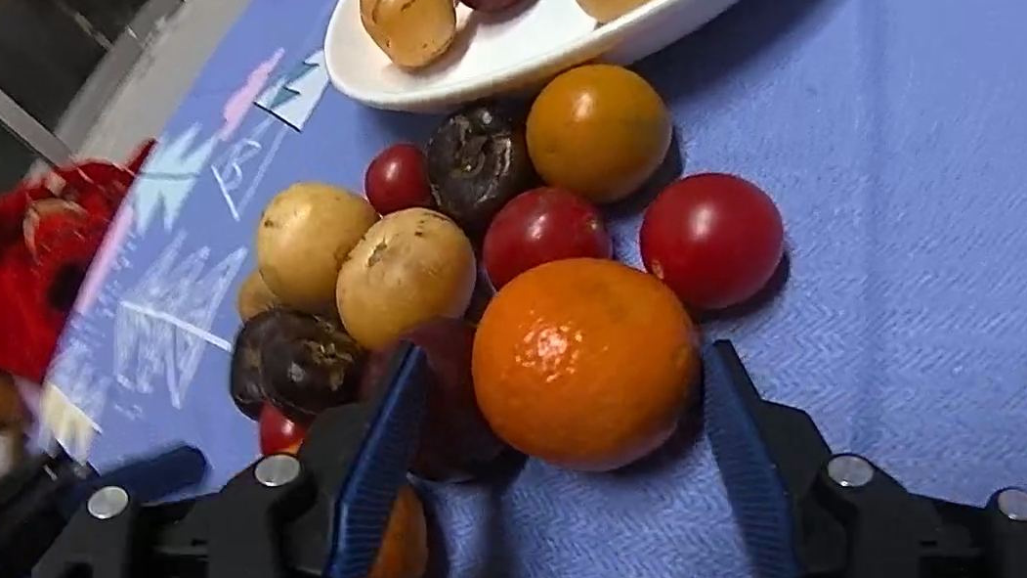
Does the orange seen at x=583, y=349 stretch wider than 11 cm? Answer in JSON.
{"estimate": false}
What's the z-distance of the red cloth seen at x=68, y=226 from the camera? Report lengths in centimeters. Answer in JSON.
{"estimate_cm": 62.3}
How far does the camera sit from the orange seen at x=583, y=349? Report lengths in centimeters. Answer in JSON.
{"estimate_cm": 10.4}
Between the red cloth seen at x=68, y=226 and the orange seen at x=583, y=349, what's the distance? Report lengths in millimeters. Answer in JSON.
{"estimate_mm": 860}
